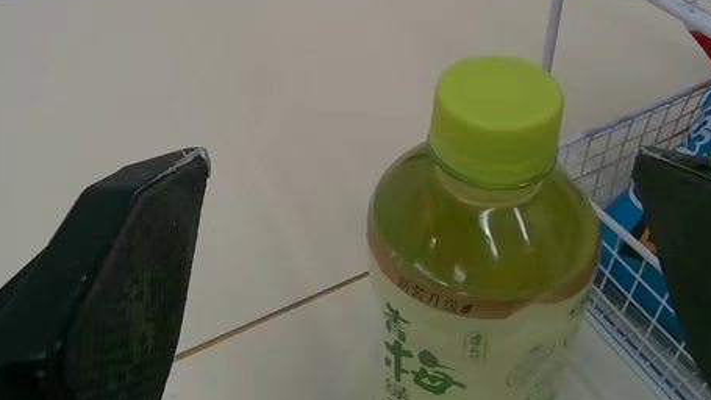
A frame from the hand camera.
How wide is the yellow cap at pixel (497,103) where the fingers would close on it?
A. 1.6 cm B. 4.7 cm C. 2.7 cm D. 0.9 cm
C
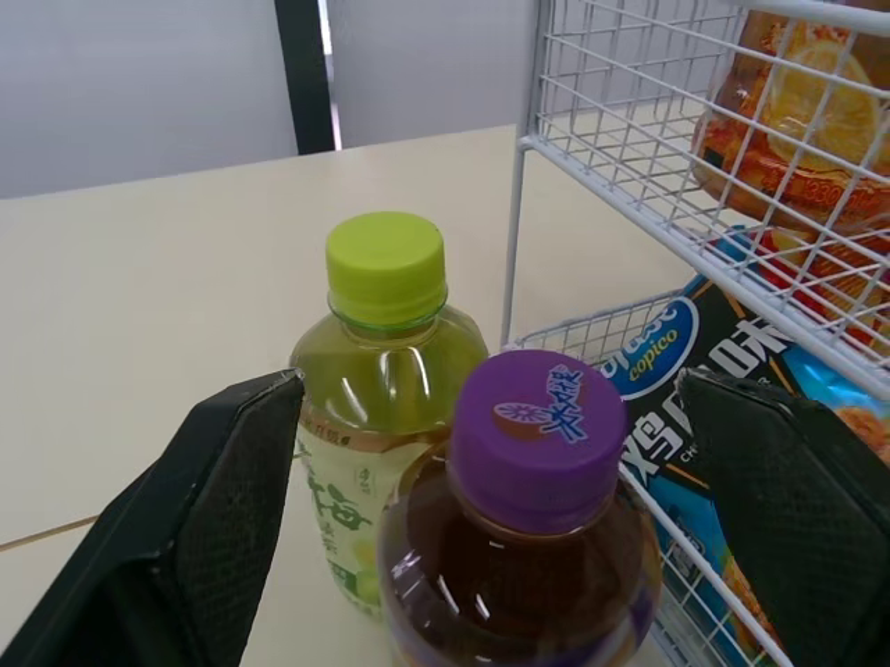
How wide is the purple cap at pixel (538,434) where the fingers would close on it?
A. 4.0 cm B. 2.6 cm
B
